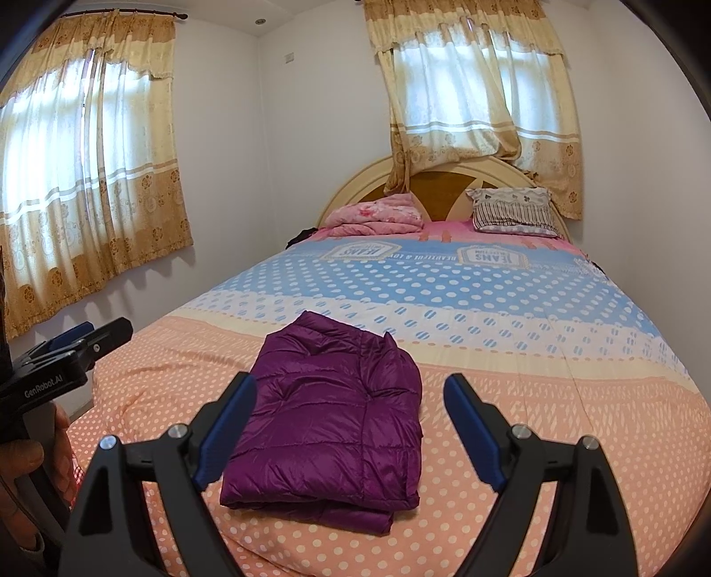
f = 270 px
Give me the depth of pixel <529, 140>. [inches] 50.4 inches.
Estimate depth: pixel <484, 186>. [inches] 60.0 inches.
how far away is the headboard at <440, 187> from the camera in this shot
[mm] 1661 millimetres.
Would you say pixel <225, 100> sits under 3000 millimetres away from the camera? Yes.
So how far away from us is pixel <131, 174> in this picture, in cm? 106.7 centimetres.
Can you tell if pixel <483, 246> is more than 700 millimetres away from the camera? Yes.
